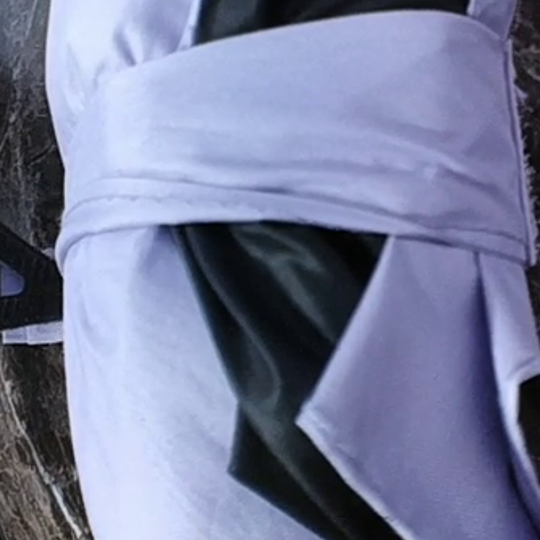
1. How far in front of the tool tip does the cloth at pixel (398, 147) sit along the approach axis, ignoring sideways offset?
0.005 m
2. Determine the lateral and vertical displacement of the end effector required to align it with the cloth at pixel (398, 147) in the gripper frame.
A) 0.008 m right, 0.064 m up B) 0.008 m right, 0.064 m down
A
